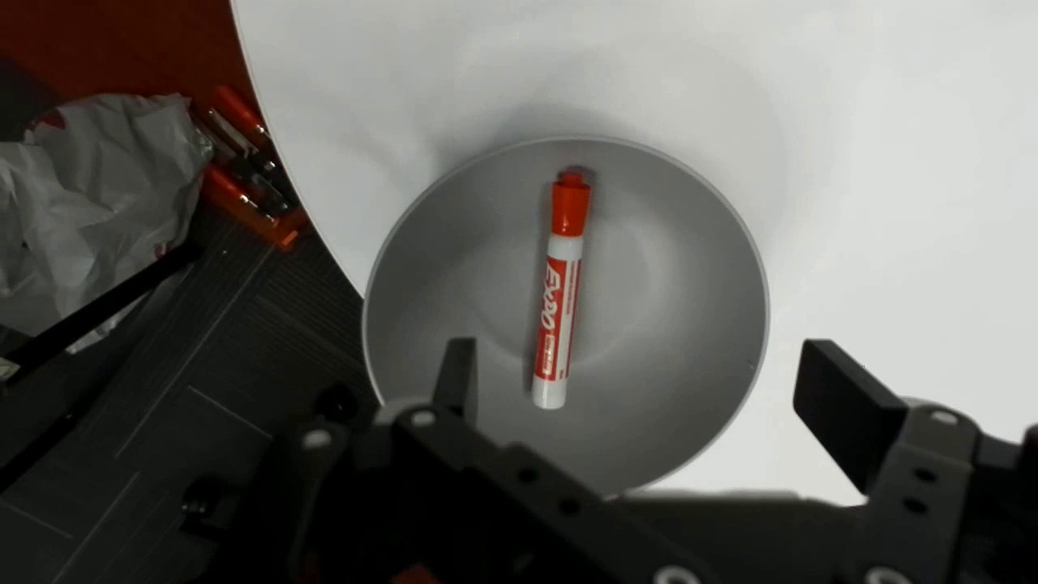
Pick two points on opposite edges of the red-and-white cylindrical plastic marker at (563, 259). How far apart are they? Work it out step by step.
Physical size ~ 12.0 cm
Opposite edges: (547, 408), (573, 171)
Size in the image = sqrt((573 - 547)**2 + (408 - 171)**2) = 238 px
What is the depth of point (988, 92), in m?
0.295
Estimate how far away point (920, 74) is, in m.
0.291
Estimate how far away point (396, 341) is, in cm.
25.3
